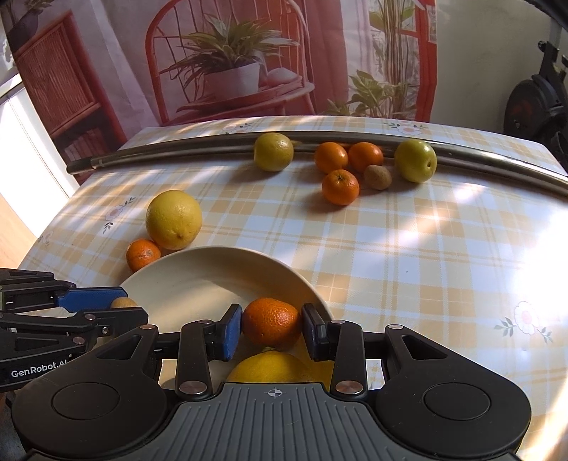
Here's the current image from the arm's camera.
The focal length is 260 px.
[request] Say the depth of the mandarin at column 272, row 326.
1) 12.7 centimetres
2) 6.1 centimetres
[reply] 1
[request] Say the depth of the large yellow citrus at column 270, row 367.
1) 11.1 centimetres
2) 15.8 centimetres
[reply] 1
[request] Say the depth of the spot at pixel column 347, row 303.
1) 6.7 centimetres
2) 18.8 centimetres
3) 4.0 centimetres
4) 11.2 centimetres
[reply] 2
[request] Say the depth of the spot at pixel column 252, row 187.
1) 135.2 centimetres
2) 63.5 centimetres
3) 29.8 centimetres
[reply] 3
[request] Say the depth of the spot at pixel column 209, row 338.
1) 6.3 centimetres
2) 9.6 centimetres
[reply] 2
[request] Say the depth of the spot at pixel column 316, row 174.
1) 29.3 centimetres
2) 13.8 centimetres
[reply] 1
